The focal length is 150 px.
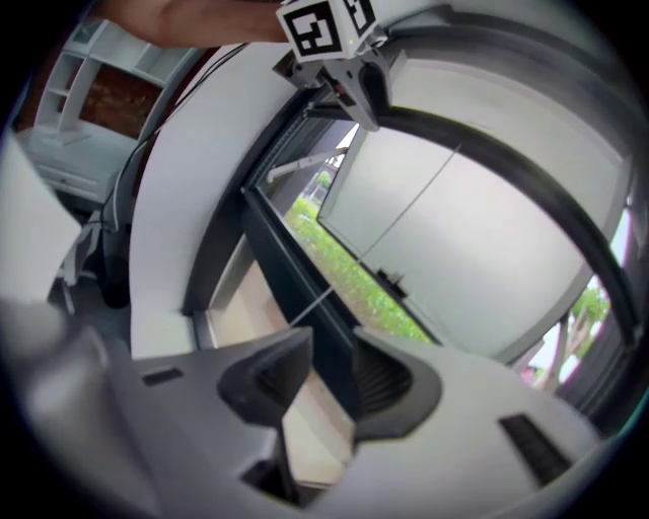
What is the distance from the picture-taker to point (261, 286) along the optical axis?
836 millimetres

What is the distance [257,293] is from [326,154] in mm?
792

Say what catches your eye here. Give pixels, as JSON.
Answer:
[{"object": "cord", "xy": [392, 225]}]

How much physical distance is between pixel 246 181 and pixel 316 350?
45.5cm

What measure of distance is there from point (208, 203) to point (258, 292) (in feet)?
1.904

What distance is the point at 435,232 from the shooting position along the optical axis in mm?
368

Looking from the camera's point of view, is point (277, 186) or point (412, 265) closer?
point (412, 265)

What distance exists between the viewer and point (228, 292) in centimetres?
69.1

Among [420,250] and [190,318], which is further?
[190,318]

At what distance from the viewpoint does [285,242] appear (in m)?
0.275

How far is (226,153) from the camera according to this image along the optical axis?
0.343 meters

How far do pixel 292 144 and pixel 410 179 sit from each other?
363 millimetres

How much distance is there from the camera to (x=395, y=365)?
0.205 ft

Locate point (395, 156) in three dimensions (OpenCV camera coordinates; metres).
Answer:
(0.220, -0.318, 0.415)

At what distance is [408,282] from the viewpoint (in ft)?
1.407

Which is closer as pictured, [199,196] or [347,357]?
[347,357]

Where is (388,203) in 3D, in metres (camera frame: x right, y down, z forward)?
(0.198, -0.169, 0.457)

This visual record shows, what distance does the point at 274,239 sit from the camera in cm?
26.3
